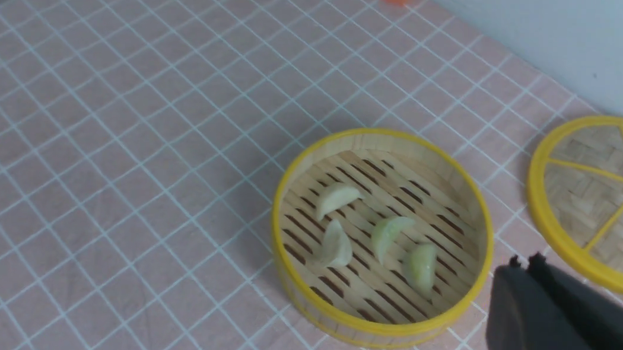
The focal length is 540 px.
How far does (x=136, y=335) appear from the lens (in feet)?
1.759

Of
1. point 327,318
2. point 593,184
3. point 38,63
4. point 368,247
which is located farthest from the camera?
point 38,63

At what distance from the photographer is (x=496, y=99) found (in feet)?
2.269

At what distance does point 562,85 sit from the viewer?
28.04 inches

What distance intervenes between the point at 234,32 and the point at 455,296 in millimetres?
456

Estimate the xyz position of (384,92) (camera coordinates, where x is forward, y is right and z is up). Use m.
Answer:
(0.693, 0.094, 0.106)

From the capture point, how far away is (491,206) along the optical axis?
615mm

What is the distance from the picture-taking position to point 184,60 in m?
0.714

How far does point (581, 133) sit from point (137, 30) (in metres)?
0.585

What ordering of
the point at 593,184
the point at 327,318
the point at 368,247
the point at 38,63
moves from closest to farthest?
the point at 327,318
the point at 368,247
the point at 593,184
the point at 38,63

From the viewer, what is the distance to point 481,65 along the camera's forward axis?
2.365 feet

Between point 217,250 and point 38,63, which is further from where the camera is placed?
point 38,63

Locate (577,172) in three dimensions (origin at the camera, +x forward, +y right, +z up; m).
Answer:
(0.610, 0.299, 0.002)

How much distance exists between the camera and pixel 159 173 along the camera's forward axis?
62.7 centimetres

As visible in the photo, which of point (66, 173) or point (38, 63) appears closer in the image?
point (66, 173)

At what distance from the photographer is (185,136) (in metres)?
0.654

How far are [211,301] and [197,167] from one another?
162 millimetres

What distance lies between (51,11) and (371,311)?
60.1cm

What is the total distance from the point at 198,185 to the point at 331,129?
0.573 feet

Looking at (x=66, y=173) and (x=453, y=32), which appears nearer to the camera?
(x=66, y=173)

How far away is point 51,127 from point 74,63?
102mm

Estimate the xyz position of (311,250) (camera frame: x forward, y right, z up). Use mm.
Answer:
(548, 0, -77)

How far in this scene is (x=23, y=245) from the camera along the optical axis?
581 millimetres
